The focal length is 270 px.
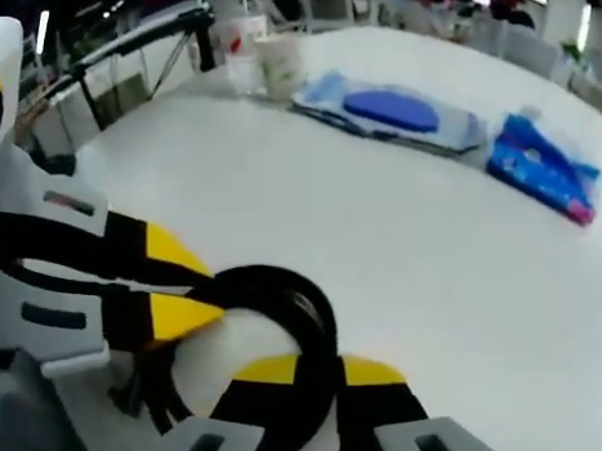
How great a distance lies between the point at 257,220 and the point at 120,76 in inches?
66.25

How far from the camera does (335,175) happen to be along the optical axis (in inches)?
8.46

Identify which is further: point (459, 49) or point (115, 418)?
point (459, 49)

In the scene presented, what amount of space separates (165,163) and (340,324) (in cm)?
23.4

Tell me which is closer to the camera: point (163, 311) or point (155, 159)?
point (163, 311)

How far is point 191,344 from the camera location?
133mm

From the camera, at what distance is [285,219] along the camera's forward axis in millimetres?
188

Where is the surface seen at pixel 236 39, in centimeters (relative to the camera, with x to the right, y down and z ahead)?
(-8.6, -24.0, 28.6)

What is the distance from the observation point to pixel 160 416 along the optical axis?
10.2cm

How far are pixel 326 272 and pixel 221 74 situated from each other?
473mm

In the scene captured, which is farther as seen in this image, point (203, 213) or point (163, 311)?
point (203, 213)

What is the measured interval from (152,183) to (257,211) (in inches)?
4.86

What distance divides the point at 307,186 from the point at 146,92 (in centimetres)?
171.9

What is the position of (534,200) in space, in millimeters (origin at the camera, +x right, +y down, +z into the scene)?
(212, -26, 183)

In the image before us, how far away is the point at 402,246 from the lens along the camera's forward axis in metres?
0.17

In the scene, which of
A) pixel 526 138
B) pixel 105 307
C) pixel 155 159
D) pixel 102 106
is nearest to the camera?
pixel 105 307

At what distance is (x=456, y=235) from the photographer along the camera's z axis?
16.6cm

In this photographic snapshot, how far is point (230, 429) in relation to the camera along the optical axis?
5.3 cm

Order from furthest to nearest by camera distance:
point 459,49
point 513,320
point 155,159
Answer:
point 459,49 > point 155,159 > point 513,320

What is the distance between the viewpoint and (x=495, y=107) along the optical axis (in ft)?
1.02

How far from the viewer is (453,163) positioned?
0.22 m

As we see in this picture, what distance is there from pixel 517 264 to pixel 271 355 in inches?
6.69

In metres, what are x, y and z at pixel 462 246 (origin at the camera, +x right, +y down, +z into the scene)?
(0.107, 0.013, 0.160)
